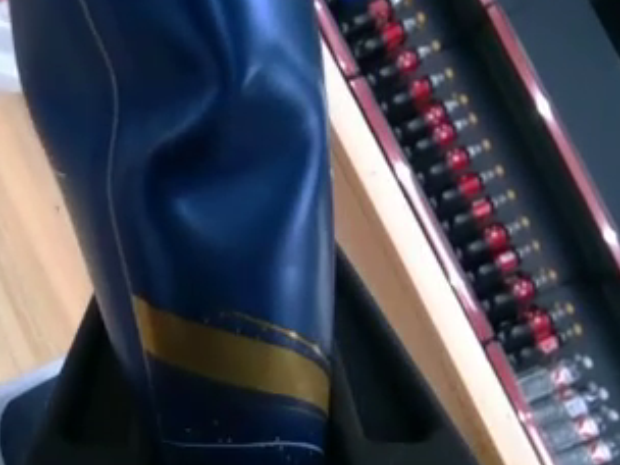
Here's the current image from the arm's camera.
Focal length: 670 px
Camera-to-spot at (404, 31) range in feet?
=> 6.5ft.
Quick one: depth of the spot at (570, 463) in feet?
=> 6.5ft.
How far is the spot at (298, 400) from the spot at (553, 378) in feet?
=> 6.8ft.
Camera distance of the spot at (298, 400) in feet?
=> 0.2ft.
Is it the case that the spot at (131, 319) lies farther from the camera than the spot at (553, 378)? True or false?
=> False.
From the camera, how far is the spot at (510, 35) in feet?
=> 6.4ft.
